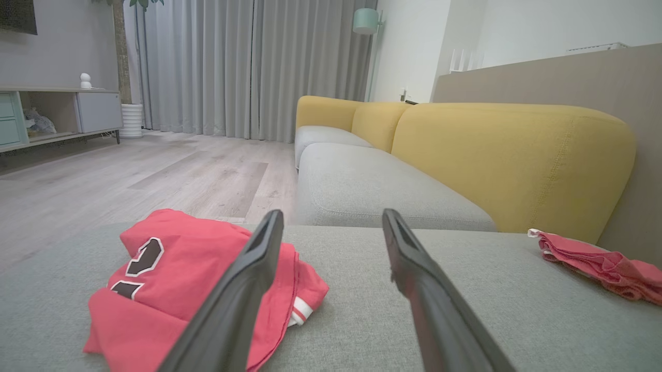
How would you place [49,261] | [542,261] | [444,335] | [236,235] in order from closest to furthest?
[444,335] < [236,235] < [49,261] < [542,261]

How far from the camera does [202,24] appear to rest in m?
3.035

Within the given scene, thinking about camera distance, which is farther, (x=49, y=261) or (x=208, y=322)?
(x=49, y=261)

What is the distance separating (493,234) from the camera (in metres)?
0.533

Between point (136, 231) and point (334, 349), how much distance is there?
264 mm

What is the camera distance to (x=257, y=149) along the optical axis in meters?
2.912

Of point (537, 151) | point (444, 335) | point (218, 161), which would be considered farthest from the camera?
point (218, 161)

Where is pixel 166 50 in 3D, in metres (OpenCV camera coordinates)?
(-2.052, -1.828, 3.065)

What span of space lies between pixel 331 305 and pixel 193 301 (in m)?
0.132

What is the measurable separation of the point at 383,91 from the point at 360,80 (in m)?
0.820

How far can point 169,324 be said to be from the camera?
20.2 cm

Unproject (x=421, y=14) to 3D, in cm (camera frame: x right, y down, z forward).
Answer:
(74.8, -151.2, 203.8)

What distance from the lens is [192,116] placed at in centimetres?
336.3

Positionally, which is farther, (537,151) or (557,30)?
(557,30)

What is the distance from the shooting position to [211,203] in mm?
1385

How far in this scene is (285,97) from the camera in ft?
11.347

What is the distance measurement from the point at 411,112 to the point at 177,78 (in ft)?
10.295

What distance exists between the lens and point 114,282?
0.755 feet

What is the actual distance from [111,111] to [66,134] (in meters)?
0.484

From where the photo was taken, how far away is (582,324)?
27.5 centimetres

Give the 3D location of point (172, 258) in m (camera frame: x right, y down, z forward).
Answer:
(-0.160, 0.062, 0.253)

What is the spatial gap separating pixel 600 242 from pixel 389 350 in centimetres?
95.1

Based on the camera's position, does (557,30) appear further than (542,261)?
Yes
